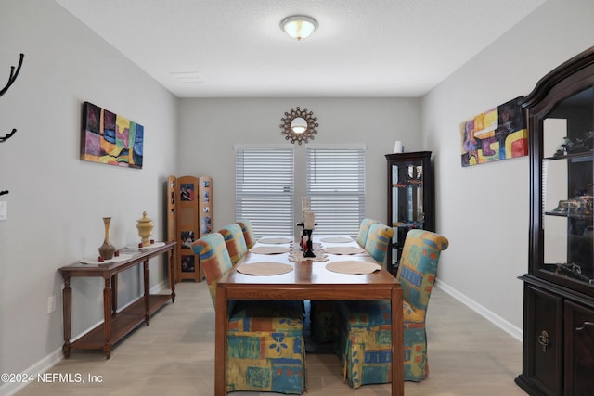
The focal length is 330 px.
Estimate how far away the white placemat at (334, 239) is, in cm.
348.8
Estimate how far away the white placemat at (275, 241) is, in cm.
343.0
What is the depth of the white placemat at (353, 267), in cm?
218.9
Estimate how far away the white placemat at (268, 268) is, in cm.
217.6
